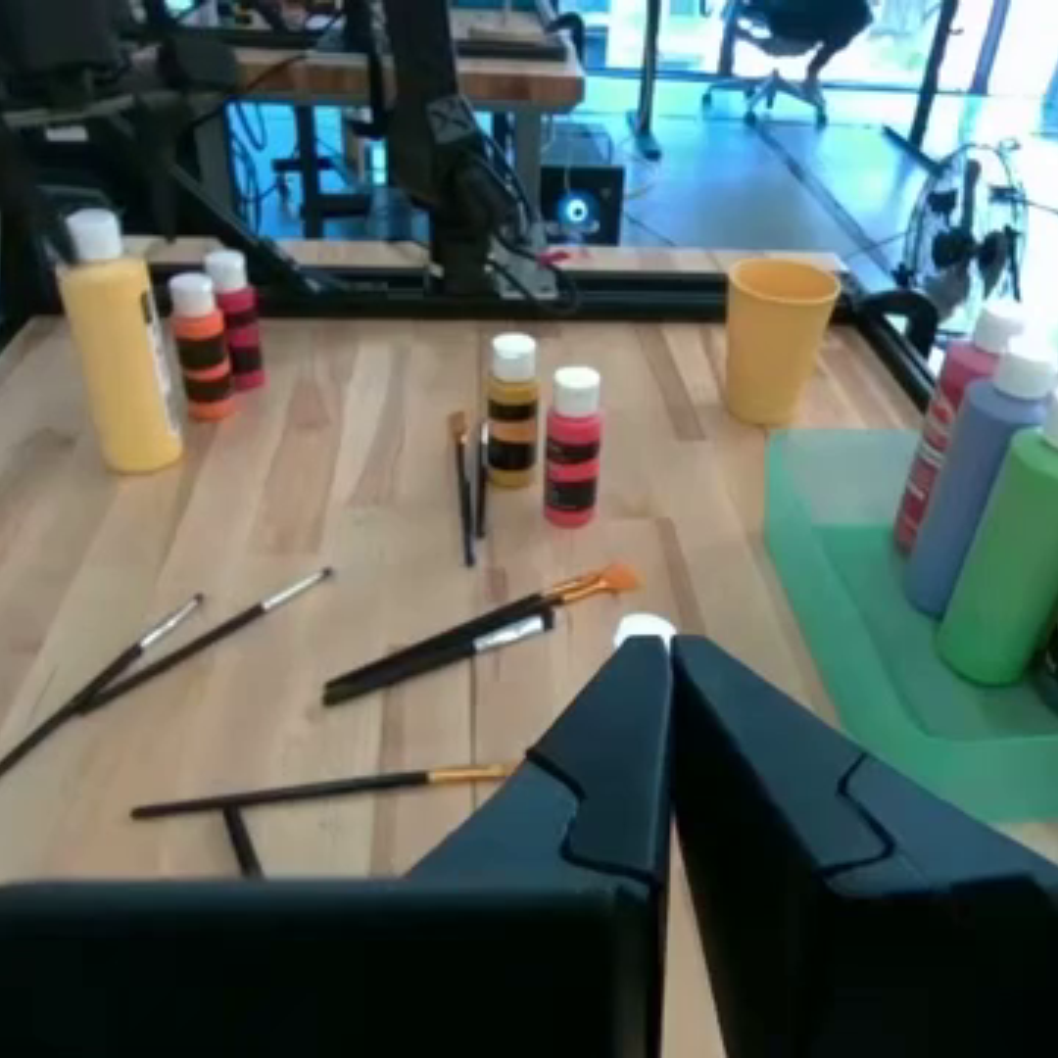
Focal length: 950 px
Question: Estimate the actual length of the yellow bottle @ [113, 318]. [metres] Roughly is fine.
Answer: 0.16 metres

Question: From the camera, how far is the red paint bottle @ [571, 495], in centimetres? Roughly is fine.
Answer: 58 centimetres

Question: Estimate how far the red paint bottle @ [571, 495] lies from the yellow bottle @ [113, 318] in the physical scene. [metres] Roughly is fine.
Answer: 0.29 metres

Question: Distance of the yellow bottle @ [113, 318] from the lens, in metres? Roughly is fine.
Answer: 0.56 metres

